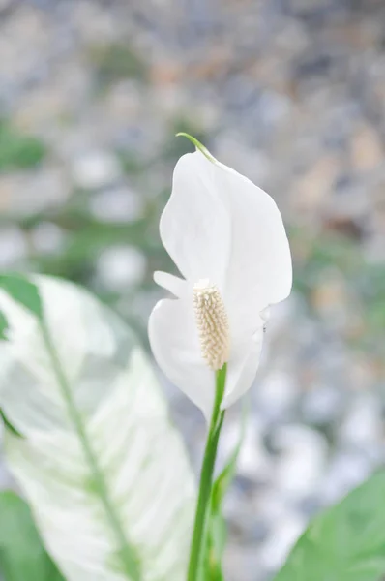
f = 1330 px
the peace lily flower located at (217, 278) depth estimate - 52.9 cm
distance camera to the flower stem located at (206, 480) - 53.0 cm
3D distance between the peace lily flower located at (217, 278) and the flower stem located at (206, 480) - 8.1 cm
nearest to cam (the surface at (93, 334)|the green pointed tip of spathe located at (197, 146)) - the green pointed tip of spathe located at (197, 146)
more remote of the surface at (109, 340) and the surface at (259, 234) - the surface at (109, 340)
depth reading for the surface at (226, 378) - 53.3 cm
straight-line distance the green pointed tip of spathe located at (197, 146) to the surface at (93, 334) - 19.4 cm
